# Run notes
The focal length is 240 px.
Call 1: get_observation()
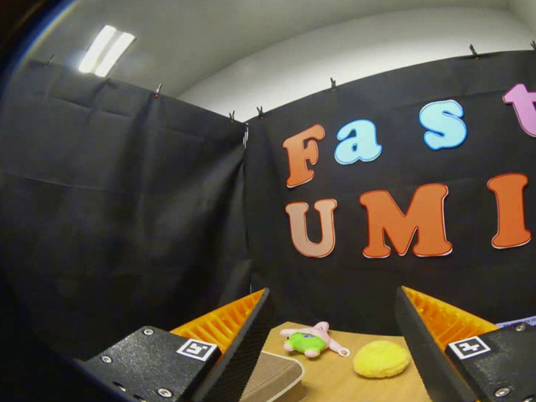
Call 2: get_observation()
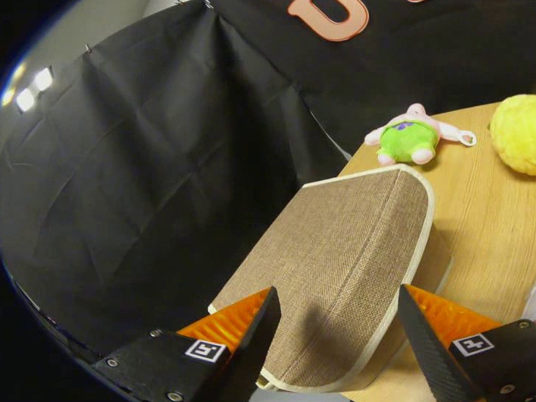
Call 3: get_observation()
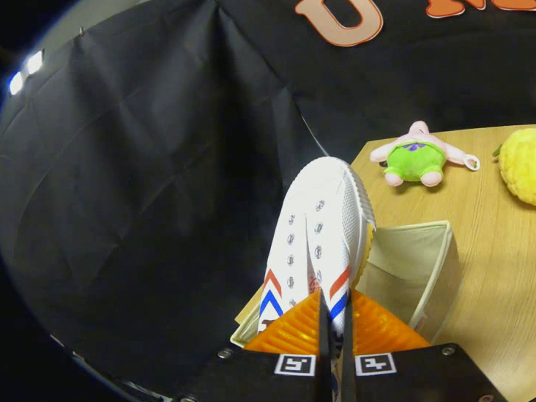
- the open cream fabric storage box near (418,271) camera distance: 28 centimeters.
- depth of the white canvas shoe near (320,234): 14 centimeters.
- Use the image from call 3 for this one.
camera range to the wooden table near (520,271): 19 centimeters.
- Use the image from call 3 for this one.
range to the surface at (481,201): 33 centimeters.
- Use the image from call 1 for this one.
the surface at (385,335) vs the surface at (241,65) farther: The surface at (241,65).
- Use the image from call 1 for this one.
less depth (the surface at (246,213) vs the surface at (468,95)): The surface at (468,95).
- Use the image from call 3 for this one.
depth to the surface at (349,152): 106 centimeters.
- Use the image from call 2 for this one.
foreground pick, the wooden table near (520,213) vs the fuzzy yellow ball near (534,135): The fuzzy yellow ball.
